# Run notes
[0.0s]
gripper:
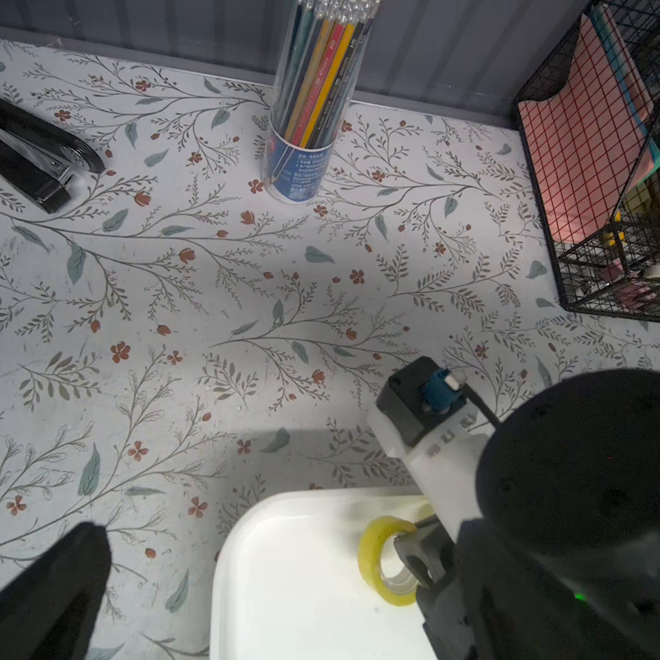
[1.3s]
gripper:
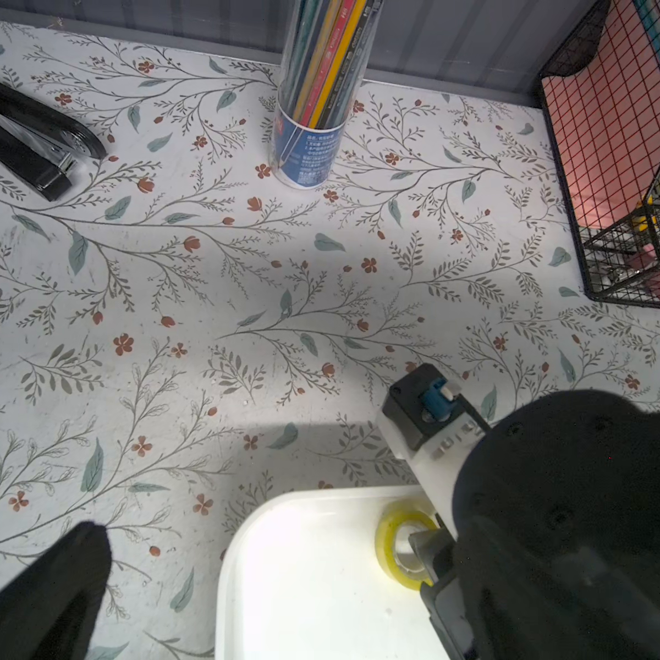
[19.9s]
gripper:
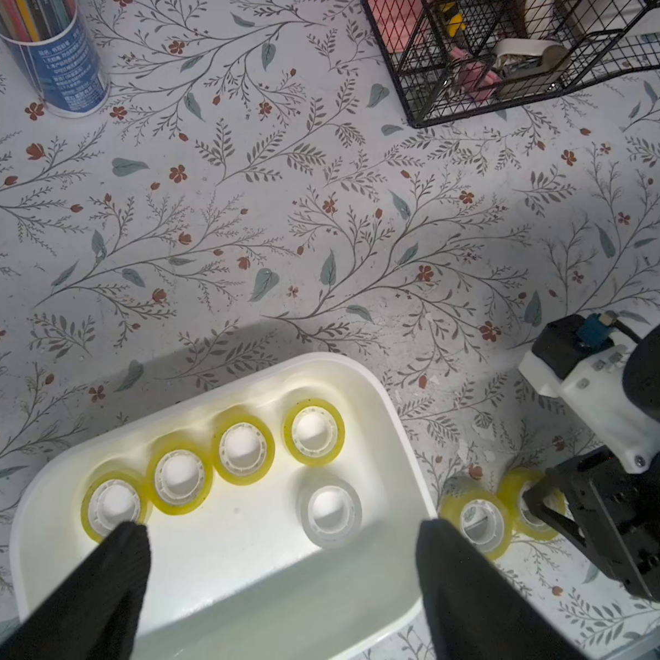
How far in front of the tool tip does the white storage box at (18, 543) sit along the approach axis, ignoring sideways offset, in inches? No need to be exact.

3 in from the fingertips.

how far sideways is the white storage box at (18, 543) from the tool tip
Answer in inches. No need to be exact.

My estimate is 6 in left.

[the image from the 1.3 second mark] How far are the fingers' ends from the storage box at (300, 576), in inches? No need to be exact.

Looks like 8 in.

